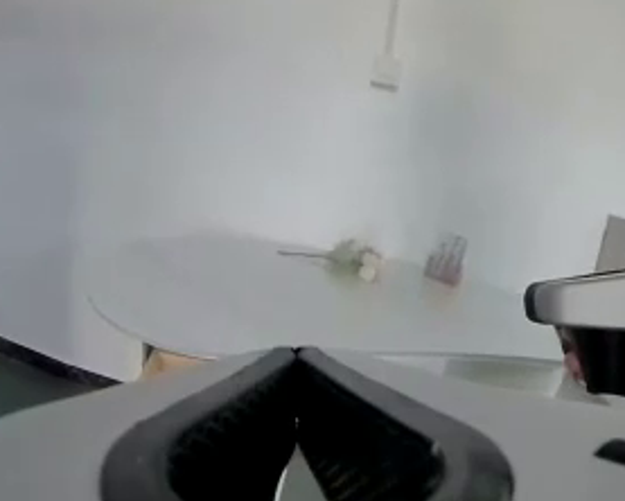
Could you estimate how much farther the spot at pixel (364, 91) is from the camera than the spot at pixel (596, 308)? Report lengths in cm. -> approximately 81.1 centimetres
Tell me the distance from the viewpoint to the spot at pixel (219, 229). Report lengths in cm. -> approximately 107.0 centimetres
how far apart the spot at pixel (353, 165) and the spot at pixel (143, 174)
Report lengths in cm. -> approximately 68.2 centimetres
